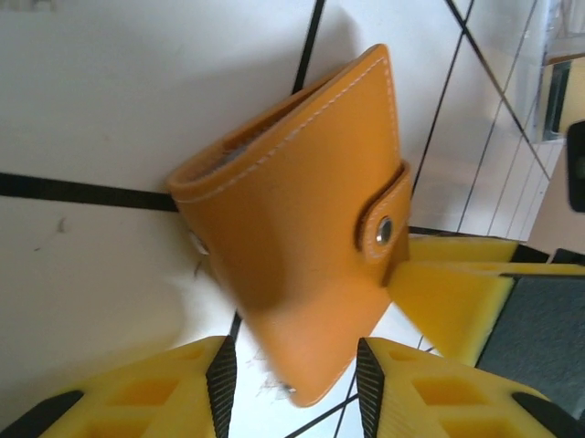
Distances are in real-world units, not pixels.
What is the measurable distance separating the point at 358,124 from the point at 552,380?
94mm

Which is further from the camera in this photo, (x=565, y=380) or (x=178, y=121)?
(x=565, y=380)

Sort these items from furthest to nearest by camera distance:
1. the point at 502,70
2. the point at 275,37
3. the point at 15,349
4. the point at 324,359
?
the point at 502,70 > the point at 324,359 > the point at 275,37 > the point at 15,349

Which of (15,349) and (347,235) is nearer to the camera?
(15,349)

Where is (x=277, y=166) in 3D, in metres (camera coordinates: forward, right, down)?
(0.082, -0.003, -0.012)

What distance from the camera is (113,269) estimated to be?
0.077 metres

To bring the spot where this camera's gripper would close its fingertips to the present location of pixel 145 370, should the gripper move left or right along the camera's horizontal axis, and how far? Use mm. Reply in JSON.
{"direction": "left", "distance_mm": 30}

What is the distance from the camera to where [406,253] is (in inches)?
5.86

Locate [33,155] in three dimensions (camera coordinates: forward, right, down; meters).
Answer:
(0.060, -0.043, -0.011)

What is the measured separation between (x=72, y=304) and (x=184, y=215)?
0.093 ft

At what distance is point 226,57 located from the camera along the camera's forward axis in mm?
82

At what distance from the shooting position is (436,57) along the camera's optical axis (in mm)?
157

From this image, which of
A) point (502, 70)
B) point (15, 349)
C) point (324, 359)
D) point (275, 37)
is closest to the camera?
point (15, 349)

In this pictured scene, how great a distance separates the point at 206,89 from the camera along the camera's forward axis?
0.080m

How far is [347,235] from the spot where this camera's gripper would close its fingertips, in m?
0.037

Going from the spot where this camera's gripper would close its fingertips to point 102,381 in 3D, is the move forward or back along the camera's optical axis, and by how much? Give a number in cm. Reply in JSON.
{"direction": "back", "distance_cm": 2.7}

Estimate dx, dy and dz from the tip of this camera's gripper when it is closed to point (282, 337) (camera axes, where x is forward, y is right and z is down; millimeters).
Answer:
(11, -4, 0)

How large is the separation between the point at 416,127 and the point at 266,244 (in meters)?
0.109

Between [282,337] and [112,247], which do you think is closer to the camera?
[112,247]

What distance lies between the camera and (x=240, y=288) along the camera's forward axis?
0.089m

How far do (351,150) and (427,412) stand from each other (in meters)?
0.066

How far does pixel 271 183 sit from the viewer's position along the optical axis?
82 mm

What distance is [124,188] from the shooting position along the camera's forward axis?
0.073m

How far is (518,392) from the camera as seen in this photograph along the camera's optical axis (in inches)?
2.45

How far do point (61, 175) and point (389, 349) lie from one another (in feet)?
0.246

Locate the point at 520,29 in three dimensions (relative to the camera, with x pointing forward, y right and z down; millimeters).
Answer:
(231, 148, -124)

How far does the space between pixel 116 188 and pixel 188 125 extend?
2.1cm
